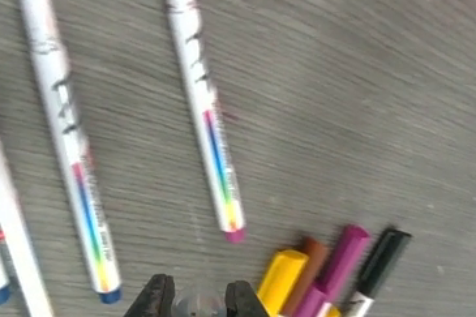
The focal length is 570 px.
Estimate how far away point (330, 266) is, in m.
0.29
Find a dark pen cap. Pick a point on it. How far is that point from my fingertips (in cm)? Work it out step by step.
Where the fingertips would meet: pixel (195, 291), depth: about 14.9 cm
Dark pen cap: pixel (390, 243), depth: about 30.9 cm
Ahead = object depth - fingertip depth = 30.9 - 14.9 = 16.0 cm
Right of the fingertips: about 10.5 cm
Down from the fingertips: about -0.7 cm
Total distance = sqrt(ahead^2 + right^2 + down^2) = sqrt(16.0^2 + 10.5^2 + (-0.7)^2) = 19.2 cm
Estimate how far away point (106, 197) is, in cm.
20.8
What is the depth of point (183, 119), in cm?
21.0
